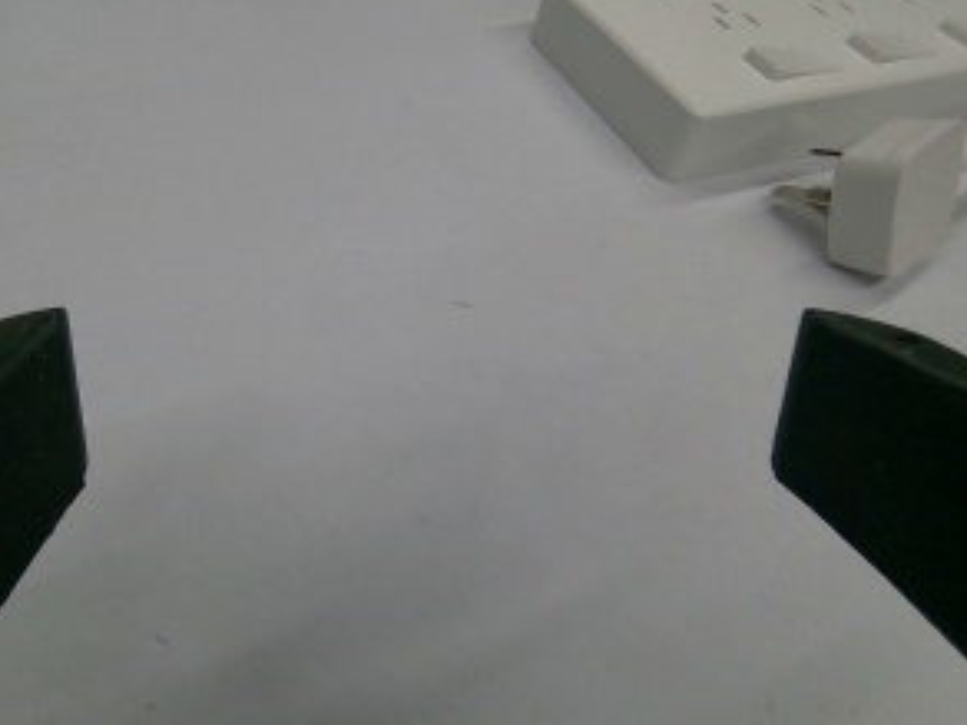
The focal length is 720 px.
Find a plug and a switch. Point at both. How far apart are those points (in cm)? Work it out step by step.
Plug: at (889, 200), depth ≈ 18.1 cm
Switch: at (783, 64), depth ≈ 21.8 cm
Difference in the image plane ≈ 4.9 cm
Depth difference = 21.8 - 18.1 = 3.7 cm
Total distance = √(difference in the image plane² + depth difference²) = √(4.9² + 3.7²) = 6.1 cm
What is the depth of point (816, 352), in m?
0.085
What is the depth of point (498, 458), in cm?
14.9
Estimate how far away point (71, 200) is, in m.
0.183
